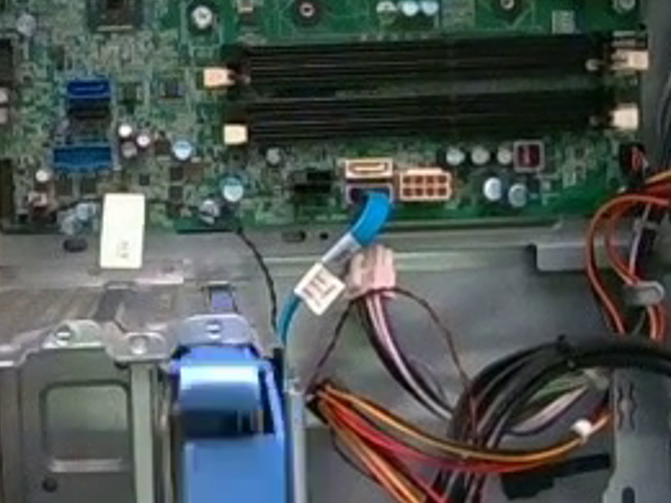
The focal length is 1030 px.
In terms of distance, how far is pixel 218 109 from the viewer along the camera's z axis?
0.38 m

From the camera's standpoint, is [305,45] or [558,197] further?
[558,197]

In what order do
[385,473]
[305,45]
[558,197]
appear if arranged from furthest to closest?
1. [558,197]
2. [305,45]
3. [385,473]

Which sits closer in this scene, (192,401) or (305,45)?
(192,401)

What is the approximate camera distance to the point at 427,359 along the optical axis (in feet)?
1.33

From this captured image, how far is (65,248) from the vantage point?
0.38 meters

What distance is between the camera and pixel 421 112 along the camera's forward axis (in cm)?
38.3

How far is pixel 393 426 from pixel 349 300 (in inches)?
2.48

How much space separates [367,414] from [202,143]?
114 mm

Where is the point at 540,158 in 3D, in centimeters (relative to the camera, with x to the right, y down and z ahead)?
(7.4, -3.4, 38.9)

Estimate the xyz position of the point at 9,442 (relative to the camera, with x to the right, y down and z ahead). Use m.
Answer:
(-0.127, 0.075, 0.389)

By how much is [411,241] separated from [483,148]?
4.4 centimetres

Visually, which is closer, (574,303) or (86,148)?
(86,148)

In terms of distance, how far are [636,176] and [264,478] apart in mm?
222

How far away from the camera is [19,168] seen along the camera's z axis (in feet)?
1.20

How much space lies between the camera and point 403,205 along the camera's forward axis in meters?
0.39

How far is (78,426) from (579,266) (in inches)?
7.94

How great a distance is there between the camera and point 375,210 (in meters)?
0.34

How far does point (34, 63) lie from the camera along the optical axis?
363mm

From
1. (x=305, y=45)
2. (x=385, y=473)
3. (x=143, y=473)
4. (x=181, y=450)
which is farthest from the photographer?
(x=305, y=45)

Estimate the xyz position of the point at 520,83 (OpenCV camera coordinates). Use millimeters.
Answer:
(67, -62, 392)

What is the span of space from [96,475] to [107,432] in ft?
0.06

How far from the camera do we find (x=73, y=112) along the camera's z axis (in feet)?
1.18
